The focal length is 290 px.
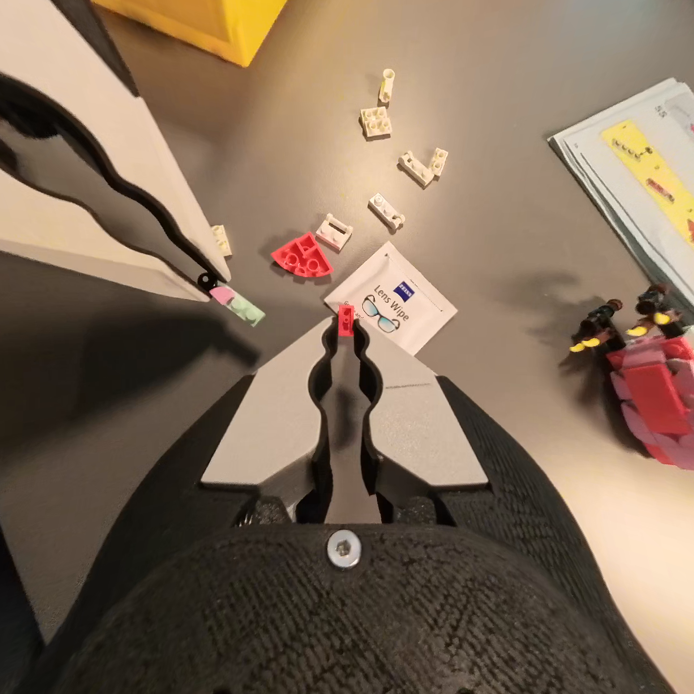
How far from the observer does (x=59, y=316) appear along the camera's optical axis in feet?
0.461

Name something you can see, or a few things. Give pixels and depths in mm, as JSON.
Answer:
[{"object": "wipe sachet", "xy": [390, 300], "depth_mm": 160}, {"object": "yellow container", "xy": [195, 26], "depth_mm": 146}]

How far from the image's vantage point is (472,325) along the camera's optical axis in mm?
164

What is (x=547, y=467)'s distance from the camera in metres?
0.155

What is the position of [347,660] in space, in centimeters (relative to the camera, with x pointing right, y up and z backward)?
(0.0, -4.2, -3.9)

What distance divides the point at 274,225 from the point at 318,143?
60mm

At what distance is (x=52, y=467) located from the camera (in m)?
0.129

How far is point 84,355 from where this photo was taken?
0.139 m

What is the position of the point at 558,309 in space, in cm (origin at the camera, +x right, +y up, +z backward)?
(12.5, 2.2, -17.2)

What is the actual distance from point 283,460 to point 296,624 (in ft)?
0.103

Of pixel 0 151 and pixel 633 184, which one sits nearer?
pixel 0 151

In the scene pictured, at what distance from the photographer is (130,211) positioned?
0.504 feet

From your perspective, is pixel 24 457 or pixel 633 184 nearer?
pixel 24 457

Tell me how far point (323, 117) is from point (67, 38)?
12.9 centimetres

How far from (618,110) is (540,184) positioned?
90 mm

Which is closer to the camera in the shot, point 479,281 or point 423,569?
point 423,569

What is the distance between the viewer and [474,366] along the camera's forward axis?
160mm

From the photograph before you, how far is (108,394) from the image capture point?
13.7cm
